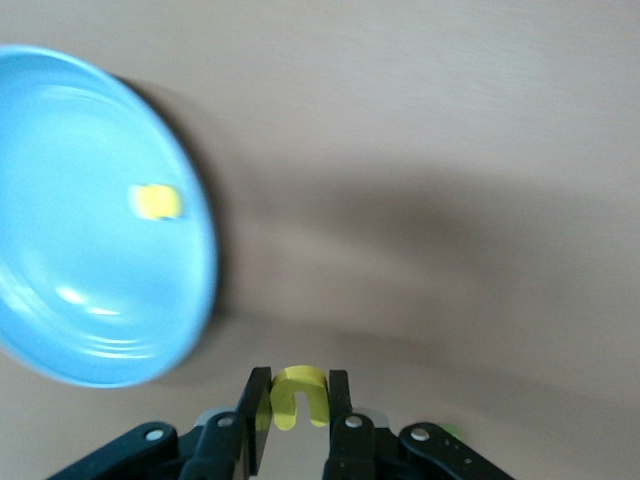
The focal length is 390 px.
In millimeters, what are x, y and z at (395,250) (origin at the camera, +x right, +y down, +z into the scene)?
(37, 3, 198)

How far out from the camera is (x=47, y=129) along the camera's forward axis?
223 mm

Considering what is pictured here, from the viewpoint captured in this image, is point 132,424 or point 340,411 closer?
point 340,411

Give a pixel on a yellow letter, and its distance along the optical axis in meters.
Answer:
[156, 200], 0.213 meters

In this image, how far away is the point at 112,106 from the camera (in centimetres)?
20.7

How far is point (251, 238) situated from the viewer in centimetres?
21.5

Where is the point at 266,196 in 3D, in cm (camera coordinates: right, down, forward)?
(-3.0, -2.5, 20.6)

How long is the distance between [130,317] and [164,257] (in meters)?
0.05

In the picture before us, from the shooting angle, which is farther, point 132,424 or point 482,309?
point 132,424

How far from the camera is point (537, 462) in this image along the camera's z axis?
0.691ft

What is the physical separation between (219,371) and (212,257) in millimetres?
87

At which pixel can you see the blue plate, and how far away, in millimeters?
(90, 299), 248 millimeters

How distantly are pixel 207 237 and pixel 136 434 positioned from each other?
4.14 inches

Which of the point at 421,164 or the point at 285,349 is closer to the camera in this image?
the point at 421,164

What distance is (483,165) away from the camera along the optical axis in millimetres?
177

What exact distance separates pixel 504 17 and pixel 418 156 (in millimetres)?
65

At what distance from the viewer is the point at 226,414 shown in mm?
120

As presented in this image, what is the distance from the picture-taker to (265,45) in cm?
18.5

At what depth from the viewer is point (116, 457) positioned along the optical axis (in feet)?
0.33
